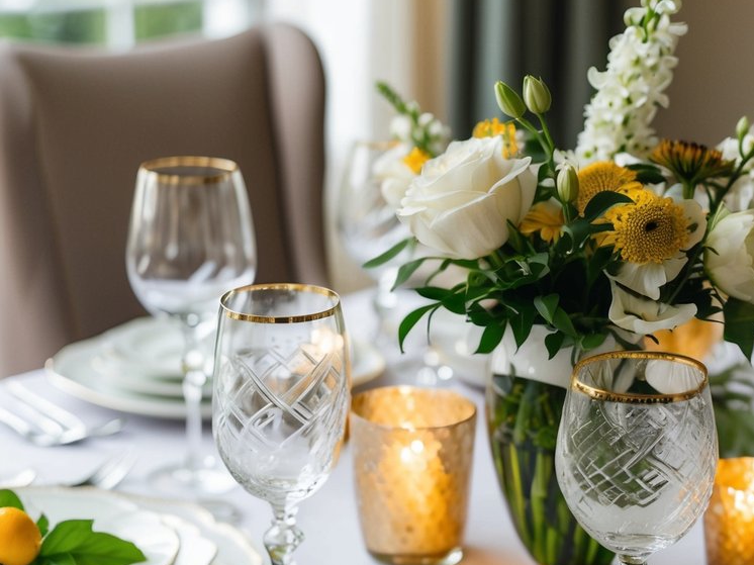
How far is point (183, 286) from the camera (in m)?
1.239
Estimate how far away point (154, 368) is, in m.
1.422
